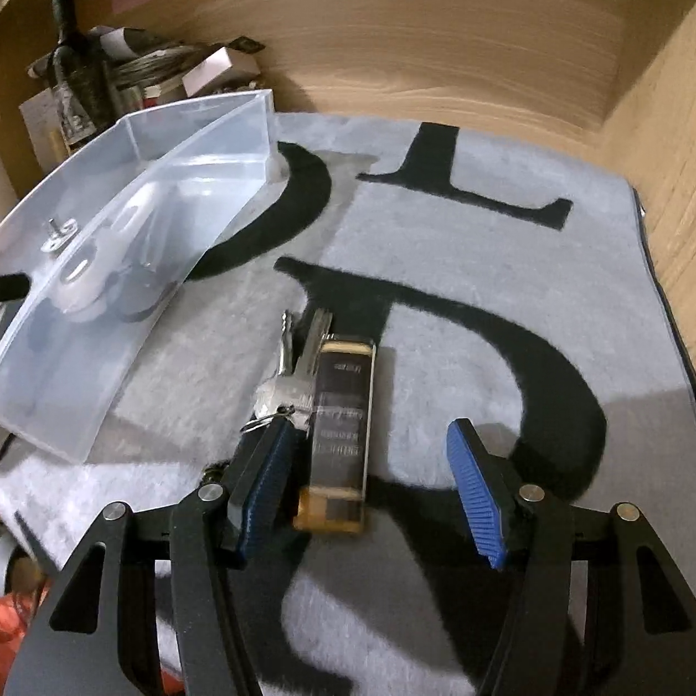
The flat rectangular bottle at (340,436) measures 2.2 cm across.
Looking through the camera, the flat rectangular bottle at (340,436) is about 12.0 cm away.
